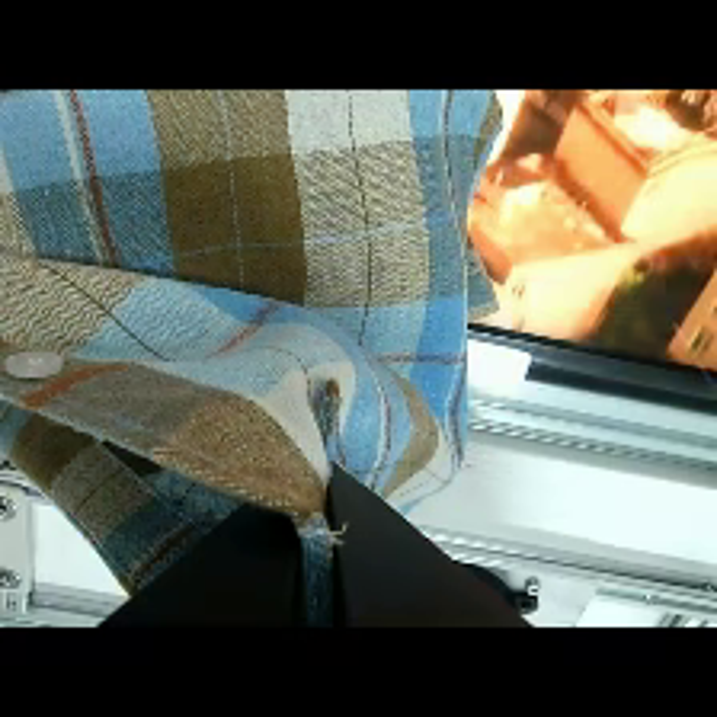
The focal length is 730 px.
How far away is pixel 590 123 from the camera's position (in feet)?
1.084

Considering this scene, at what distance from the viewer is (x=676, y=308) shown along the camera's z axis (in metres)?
0.380

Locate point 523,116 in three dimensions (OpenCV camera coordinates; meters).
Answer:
(0.095, -0.126, 0.330)

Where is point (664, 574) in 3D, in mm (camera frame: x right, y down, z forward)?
(232, 117, 485)

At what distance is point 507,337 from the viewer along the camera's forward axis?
396 millimetres

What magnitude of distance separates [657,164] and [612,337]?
9.2 cm

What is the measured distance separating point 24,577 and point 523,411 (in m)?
0.367

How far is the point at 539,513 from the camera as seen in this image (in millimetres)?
465

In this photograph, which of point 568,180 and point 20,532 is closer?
point 568,180

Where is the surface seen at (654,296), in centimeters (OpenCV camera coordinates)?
(17.6, -5.2, 37.6)

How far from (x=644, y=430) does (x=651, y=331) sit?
6.7 cm

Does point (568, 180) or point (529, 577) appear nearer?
point (568, 180)

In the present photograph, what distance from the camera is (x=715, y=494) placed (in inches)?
17.59

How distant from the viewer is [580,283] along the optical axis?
1.231ft

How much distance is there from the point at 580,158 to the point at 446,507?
8.83 inches

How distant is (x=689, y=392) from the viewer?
0.408 m

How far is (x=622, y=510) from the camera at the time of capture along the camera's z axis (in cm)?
45.9

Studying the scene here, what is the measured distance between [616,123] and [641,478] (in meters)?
0.216

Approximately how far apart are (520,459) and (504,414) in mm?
35

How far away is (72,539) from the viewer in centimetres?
50.9
